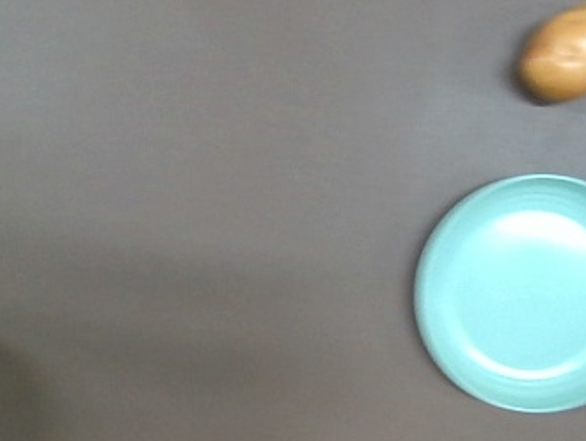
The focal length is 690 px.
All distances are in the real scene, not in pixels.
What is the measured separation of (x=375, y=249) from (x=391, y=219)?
0.093 feet

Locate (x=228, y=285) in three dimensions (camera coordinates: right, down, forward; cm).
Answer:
(-5.4, 5.5, 58.2)

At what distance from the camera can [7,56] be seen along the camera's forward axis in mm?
596

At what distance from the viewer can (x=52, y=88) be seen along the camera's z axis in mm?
593

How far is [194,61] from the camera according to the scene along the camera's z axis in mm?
579

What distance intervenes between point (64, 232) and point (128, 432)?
182mm

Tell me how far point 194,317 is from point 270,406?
10.0 cm

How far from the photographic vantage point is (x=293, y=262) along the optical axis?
1.889 feet

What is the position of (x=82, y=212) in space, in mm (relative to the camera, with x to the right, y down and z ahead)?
(-177, -6, 593)

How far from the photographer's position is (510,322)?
546mm

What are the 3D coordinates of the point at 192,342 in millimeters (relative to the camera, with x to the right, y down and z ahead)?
(-85, 105, 587)

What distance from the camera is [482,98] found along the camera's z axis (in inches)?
21.88

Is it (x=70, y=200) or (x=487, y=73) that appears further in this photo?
(x=70, y=200)

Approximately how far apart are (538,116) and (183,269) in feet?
1.050

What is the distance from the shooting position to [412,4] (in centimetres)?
55.9

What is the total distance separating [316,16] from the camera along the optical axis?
0.567m

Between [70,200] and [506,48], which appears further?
[70,200]

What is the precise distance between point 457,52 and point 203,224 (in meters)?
0.252

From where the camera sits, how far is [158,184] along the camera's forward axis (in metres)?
0.585

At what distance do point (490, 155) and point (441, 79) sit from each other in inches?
2.92
